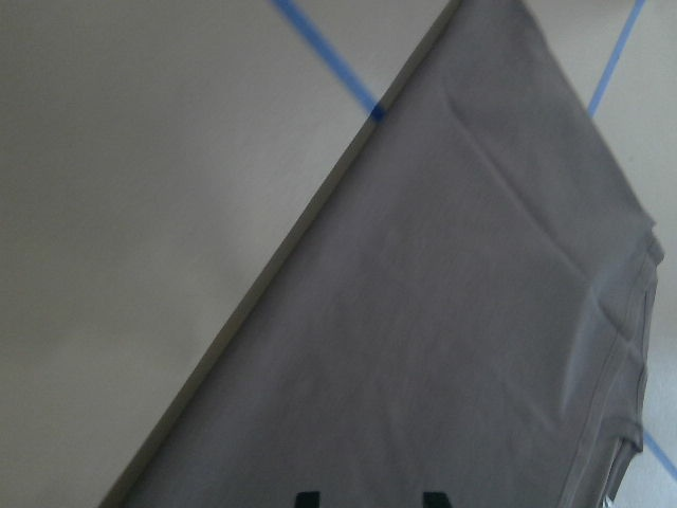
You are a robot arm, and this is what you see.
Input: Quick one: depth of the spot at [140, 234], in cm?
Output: 19.6 centimeters, roughly.
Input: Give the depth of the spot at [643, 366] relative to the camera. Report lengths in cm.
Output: Somewhere near 44.2 centimeters.
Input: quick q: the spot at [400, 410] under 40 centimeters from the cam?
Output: Yes
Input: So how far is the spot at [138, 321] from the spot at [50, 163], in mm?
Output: Just about 67 millimeters.
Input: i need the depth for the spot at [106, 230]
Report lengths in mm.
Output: Maybe 188 millimeters.
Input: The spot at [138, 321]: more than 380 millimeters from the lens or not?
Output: No
